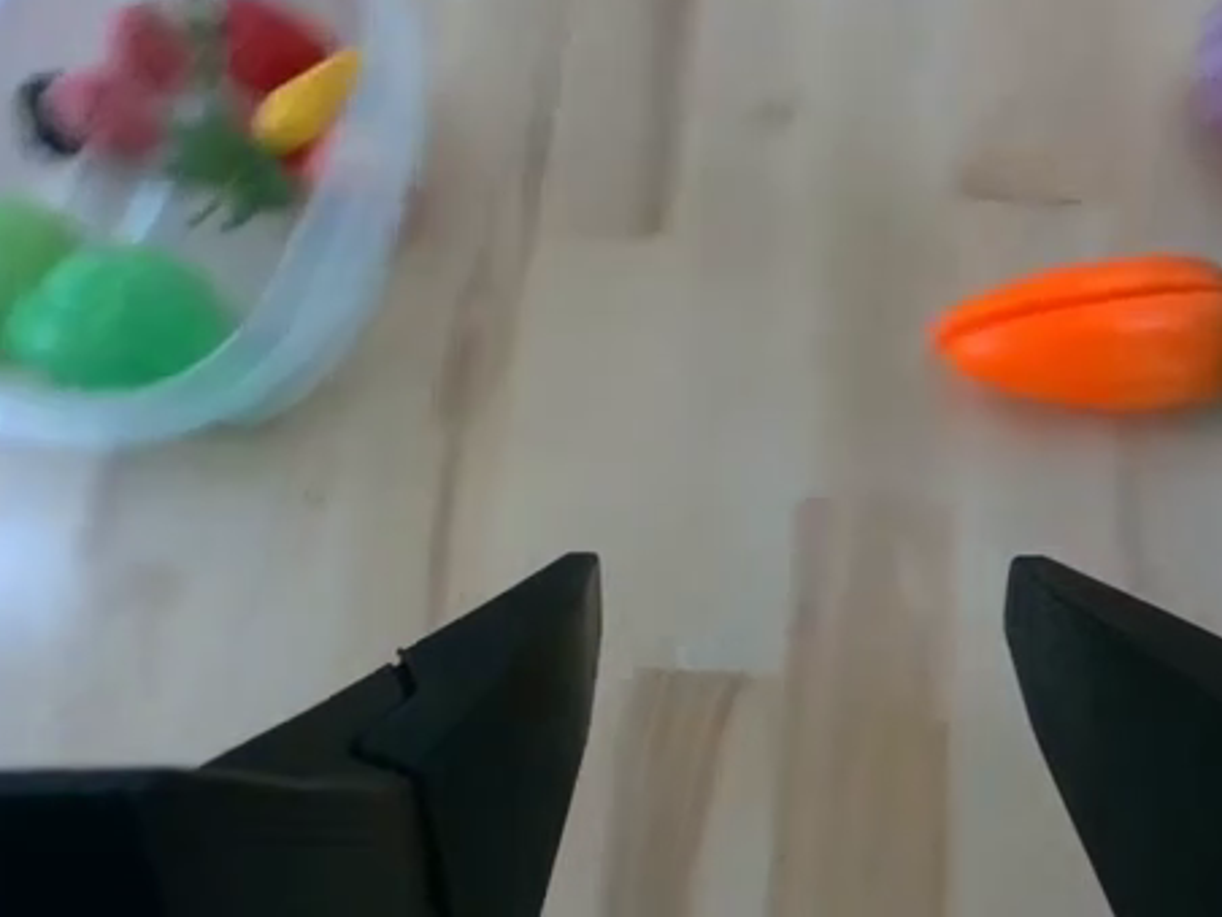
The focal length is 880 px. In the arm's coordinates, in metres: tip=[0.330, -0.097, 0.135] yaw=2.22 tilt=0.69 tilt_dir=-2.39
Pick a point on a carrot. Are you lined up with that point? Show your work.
Carrot: at (1126, 336)
Going straight down, the gripper lands at: (809, 674)
Offset right in the image: about 0.078 m
Offset up in the image: about 0.074 m
Image right, in the arm's axes = (cos(yaw), sin(yaw)) = (cos(2.22), sin(2.22)) = (-0.605, 0.797)
Image up, in the arm's axes = (-sin(yaw), cos(yaw)) = (-0.797, -0.605)
Move = offset right * image right + offset up * image up = 0.078 * (-0.605, 0.797) + 0.074 * (-0.797, -0.605) = (-0.106, 0.017) m
New position = tip + move = (0.330, -0.097) + (-0.106, 0.017) = (0.224, -0.080) m
Length of the move = sqrt((-0.106)^2 + 0.017^2) = 0.107 m
Lined up (within 0.02 m)? 0.107 >= 0.02, so no
